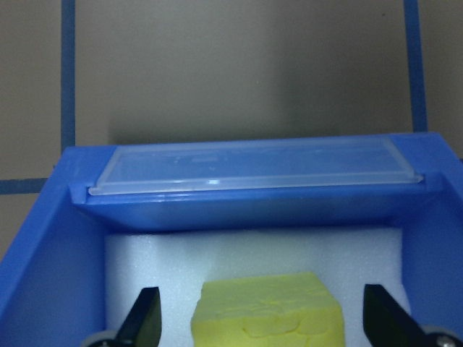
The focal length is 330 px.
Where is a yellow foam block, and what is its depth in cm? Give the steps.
Pixel: (285, 310)
Endpoints: (195, 309), (341, 309)
Apparent size = 341 − 195 = 146 px
True size ≈ 5.9 cm
Depth = focal length × true size ÷ apparent size = 330 × 5.9 ÷ 146 = 13.3 cm
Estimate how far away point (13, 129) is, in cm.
23.1
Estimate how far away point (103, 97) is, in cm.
23.1
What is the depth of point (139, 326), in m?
0.113
